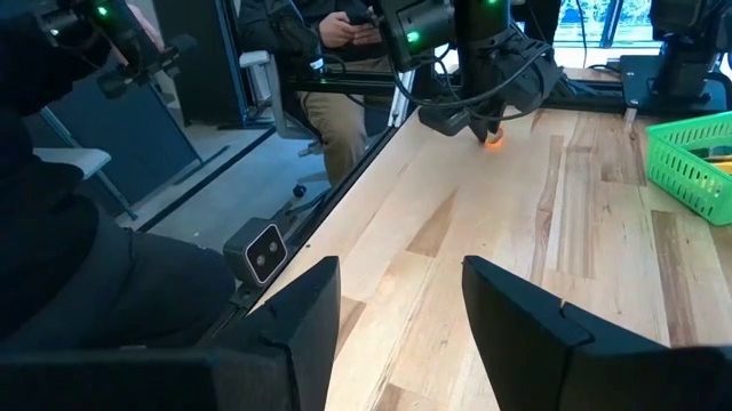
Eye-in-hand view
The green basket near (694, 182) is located 14.9 inches from the end effector's fingertips.
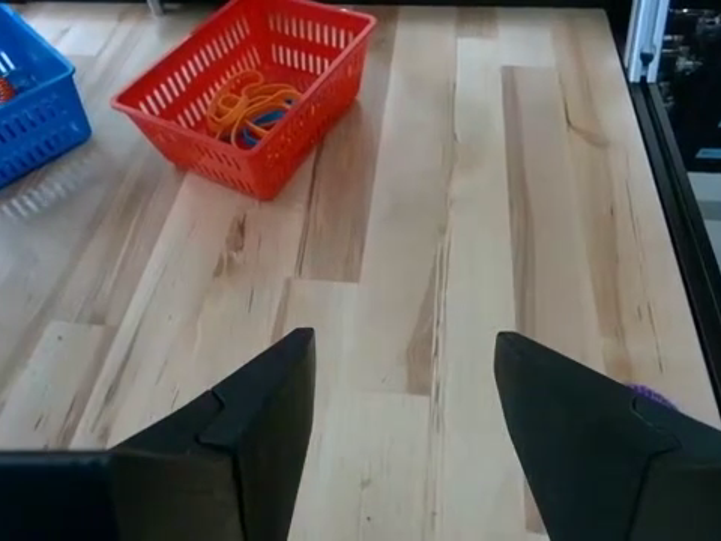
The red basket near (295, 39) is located 13.6 inches from the end effector's fingertips.
